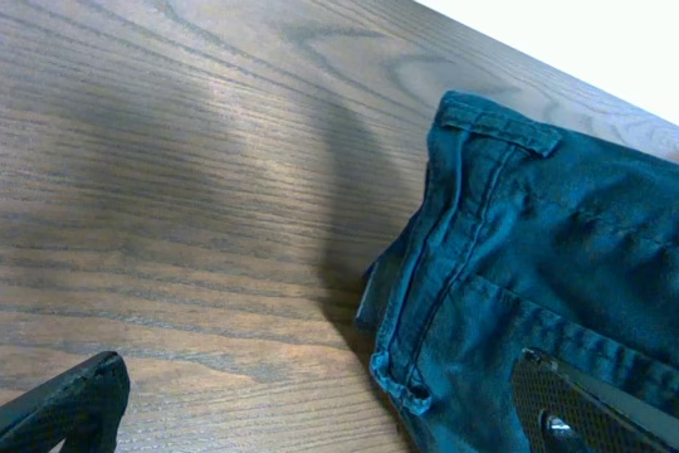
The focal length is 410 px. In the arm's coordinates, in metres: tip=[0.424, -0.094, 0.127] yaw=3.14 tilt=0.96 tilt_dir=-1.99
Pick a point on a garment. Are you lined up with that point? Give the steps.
Garment: pixel (532, 183)
Going straight down, the gripper lands at: (181, 382)
Gap right in the picture ≈ 0.127 m
Gap up in the picture ≈ 0.091 m
Picture right, in the arm's axes = (cos(yaw), sin(yaw)) = (cos(3.14), sin(3.14)) = (-1.000, 0.002)
Picture up, in the arm's axes = (-sin(yaw), cos(yaw)) = (-0.002, -1.000)
Move = gap right × picture right + gap up × picture up = 0.127 × (-1.000, 0.002) + 0.091 × (-0.002, -1.000) = (-0.127, -0.091) m
Target = tip + move = (0.424, -0.094) + (-0.127, -0.091) = (0.297, -0.185) m
Distance to move = √((-0.127)² + (-0.091)²) = 0.156 m
Lined up (within 0.02 m)? 0.156 ≥ 0.02, so no
